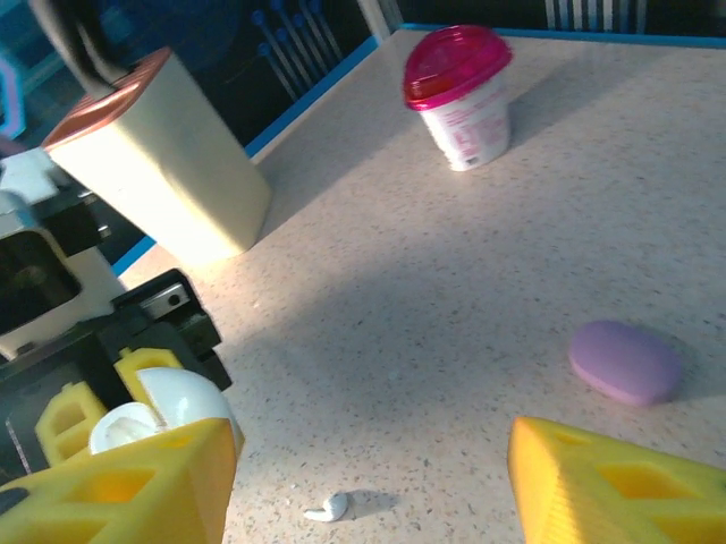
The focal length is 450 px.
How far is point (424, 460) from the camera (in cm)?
29.8
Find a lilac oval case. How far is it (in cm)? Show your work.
Location: (621, 359)
Edge pixels: (609, 395), (639, 330)
Size in pixels = √((639 − 609)² + (395 − 330)²) = 72 px
Actual size ≈ 4.3 cm
Depth = focal length × actual size / size in pixels = 450 × 4.3 / 72 = 26.9 cm
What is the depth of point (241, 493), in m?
0.34
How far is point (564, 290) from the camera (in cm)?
32.7
